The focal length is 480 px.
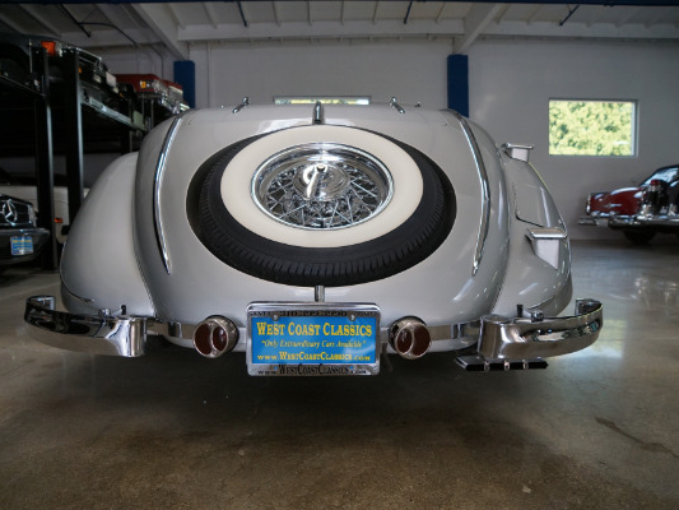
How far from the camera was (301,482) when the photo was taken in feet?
3.76

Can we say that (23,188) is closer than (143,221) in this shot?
No

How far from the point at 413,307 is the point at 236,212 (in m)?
0.57

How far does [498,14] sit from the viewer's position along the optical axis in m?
9.70

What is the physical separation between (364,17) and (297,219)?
30.9 feet

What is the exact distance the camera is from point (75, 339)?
1320mm

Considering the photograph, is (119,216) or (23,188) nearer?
(119,216)

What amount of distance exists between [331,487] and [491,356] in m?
0.53

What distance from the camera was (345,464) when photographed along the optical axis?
1.22 meters

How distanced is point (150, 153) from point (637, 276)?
15.6 feet

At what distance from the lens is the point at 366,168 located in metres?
1.60

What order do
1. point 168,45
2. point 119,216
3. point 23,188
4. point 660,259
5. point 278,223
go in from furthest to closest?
point 168,45
point 660,259
point 23,188
point 119,216
point 278,223

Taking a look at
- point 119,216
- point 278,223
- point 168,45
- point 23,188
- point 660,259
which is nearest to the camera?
point 278,223

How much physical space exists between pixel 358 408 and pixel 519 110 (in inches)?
412

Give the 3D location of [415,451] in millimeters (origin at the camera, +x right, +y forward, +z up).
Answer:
(207, 1291, -534)

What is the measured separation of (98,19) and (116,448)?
1067 centimetres

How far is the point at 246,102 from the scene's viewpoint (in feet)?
6.69

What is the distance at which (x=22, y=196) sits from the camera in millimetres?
5011

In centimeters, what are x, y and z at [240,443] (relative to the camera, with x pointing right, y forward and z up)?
(-28, 133, -53)

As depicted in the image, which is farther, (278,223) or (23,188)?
(23,188)

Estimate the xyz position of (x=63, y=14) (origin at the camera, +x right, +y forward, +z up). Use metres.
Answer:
(-5.39, 9.27, 4.68)

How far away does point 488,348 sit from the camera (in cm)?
127

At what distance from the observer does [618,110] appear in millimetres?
10766
